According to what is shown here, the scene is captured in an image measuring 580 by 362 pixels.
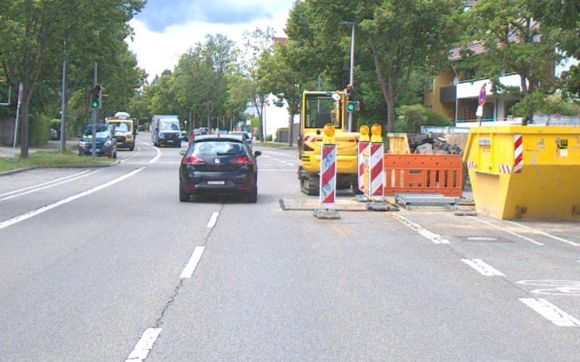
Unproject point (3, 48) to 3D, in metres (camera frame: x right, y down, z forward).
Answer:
(-10.97, -4.84, 39.49)

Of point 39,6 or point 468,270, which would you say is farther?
point 39,6

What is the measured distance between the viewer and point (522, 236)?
16158 mm

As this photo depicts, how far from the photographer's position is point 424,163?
78.0ft

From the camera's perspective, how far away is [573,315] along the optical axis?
9.20m

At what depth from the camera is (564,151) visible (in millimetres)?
18727

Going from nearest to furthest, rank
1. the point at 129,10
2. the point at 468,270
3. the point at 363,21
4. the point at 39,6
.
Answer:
1. the point at 468,270
2. the point at 39,6
3. the point at 129,10
4. the point at 363,21

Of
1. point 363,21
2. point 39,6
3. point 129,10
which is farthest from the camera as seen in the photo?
point 363,21

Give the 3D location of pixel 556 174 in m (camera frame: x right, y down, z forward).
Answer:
(4.75, -0.12, 18.85)

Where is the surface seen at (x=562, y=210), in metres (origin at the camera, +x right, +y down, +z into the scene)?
(5.00, 0.51, 19.48)

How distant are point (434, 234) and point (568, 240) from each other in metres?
1.98

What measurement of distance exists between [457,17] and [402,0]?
8.46ft

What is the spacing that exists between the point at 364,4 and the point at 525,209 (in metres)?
30.6

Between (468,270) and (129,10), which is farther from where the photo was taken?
(129,10)

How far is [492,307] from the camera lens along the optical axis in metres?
9.52

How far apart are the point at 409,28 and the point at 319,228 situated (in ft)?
111

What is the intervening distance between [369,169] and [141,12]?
21.0 metres

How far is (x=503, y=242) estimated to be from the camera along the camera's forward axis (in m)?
15.3

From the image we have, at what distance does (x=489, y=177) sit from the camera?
2054 cm

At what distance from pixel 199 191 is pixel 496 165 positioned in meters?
6.29

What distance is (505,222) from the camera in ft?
61.5

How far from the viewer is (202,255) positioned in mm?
13263
